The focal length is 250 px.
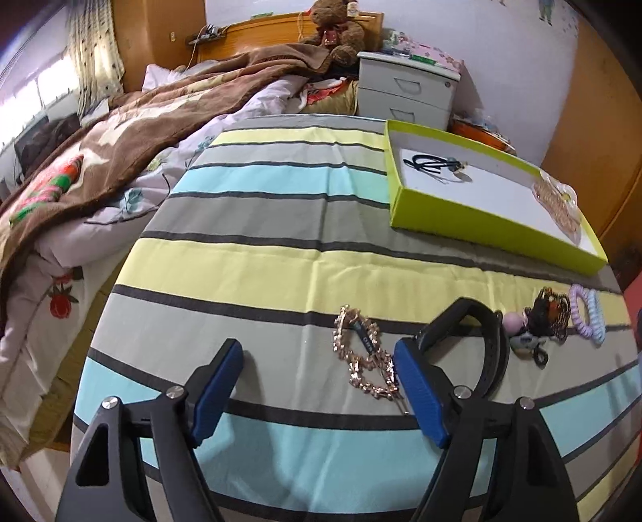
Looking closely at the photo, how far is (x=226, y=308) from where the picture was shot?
0.133 meters

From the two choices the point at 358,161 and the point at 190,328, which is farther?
the point at 358,161

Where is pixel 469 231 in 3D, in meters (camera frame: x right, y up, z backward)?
(0.112, 0.033, -0.155)

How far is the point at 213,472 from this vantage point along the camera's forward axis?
82 mm

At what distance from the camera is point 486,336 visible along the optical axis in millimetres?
119

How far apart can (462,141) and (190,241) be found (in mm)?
303

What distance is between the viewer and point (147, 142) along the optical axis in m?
0.384

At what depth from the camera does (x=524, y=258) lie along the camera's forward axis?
6.26 inches

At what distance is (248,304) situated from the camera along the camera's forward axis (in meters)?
0.135

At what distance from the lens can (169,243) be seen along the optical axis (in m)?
0.163

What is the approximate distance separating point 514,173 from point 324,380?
1.106 ft

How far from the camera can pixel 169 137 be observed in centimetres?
39.1

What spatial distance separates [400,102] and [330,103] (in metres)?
0.285

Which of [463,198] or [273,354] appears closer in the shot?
[273,354]

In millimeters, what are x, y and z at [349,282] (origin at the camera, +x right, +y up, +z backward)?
(19, -3, -144)

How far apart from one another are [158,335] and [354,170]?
207 millimetres

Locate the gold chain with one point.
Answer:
[363, 357]

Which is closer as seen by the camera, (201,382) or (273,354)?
(201,382)
